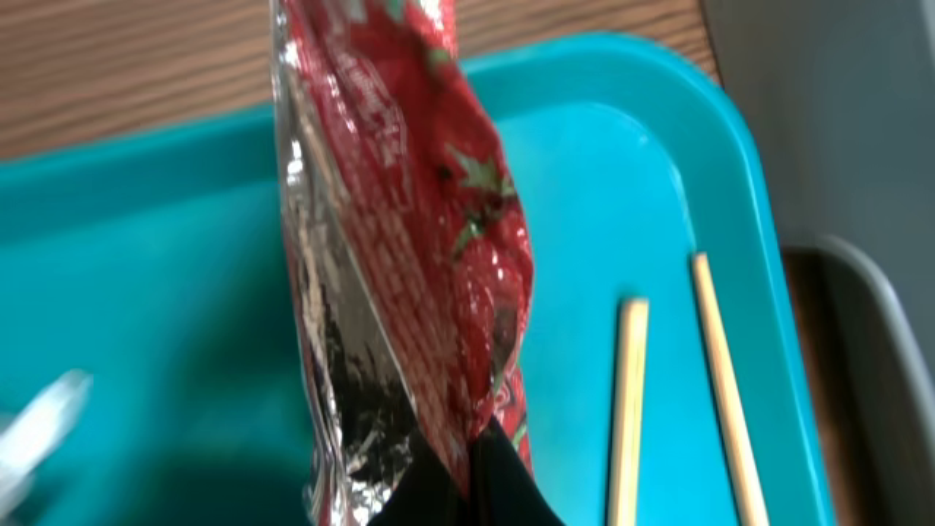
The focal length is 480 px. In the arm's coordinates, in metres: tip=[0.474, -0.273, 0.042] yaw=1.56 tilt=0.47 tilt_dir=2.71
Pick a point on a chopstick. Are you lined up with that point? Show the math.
Chopstick: pixel (748, 491)
Going straight down, the gripper lands at: (437, 380)
Offset right in the image ≈ 0.099 m
Offset up in the image ≈ -0.039 m
Image right, in the arm's axes = (cos(yaw), sin(yaw)) = (cos(1.56), sin(1.56)) = (0.011, 1.000)
Image up, in the arm's axes = (-sin(yaw), cos(yaw)) = (-1.000, 0.011)
Move = offset right × image right + offset up × image up = 0.099 × (0.011, 1.000) + (-0.039) × (-1.000, 0.011) = (0.040, 0.099) m
New position = tip + move = (0.474, -0.273) + (0.040, 0.099) = (0.514, -0.174) m
Distance to move = √(0.040² + 0.099²) = 0.107 m
Lined up (within 0.02 m)? 0.107 ≥ 0.02, so no
